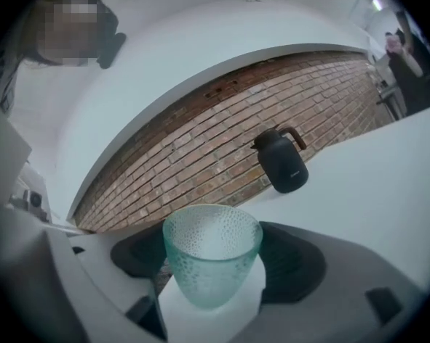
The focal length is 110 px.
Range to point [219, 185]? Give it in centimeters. Approximately 54.2 cm.
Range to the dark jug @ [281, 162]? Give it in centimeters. Approximately 30.5 cm.
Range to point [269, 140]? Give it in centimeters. Approximately 32.5 cm.
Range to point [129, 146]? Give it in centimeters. Approximately 65.6 cm.
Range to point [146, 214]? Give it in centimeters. Approximately 60.5 cm.
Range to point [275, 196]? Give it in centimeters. Approximately 36.5 cm.
